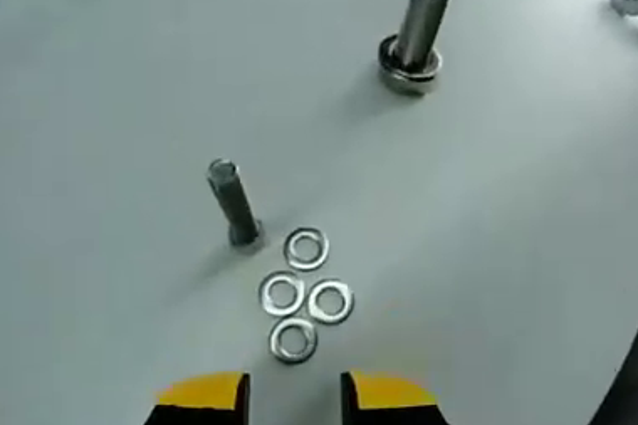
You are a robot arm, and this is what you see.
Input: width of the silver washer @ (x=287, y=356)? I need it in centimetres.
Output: 1.9
